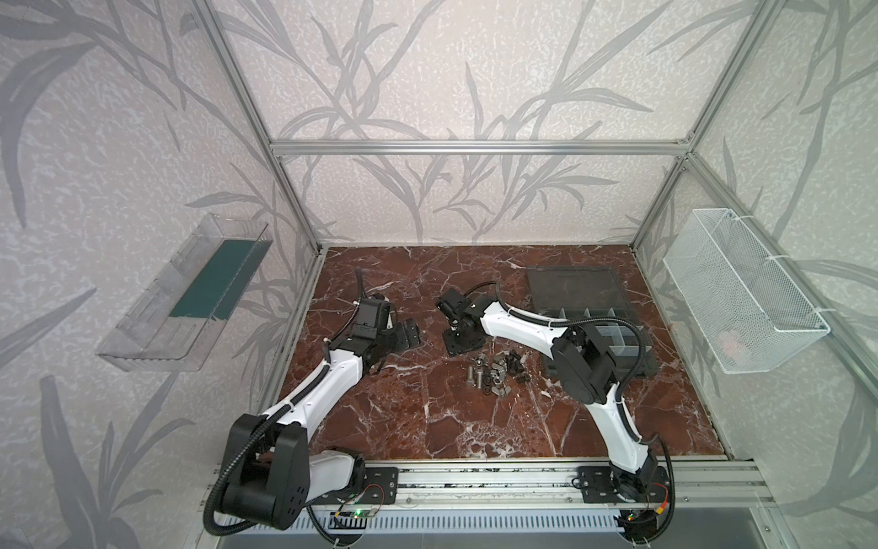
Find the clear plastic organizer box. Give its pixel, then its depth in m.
(568, 293), 1.104 m
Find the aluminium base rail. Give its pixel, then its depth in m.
(432, 479), 0.775 m
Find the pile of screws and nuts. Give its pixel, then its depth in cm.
(494, 375), 91.2 cm
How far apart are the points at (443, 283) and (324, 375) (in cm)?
63.0
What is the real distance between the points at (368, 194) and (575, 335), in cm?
81.5
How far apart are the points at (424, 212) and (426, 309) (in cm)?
34.3
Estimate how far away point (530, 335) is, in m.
0.61
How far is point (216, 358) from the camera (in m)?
0.79
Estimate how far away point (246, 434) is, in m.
0.42
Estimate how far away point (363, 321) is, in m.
0.68
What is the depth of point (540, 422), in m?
0.84
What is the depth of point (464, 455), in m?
0.80
